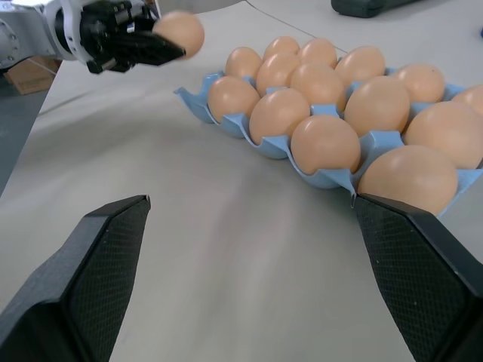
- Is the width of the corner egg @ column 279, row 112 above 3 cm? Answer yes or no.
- Yes
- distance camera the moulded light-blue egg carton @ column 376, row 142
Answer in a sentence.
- Along the camera's viewing axis, the moulded light-blue egg carton @ column 376, row 142 is 18.1 cm out.
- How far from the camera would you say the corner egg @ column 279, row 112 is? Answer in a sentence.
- The range from the camera to the corner egg @ column 279, row 112 is 20.3 cm.
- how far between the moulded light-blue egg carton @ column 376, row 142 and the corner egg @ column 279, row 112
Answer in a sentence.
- The distance separating the moulded light-blue egg carton @ column 376, row 142 and the corner egg @ column 279, row 112 is roughly 6.4 cm.
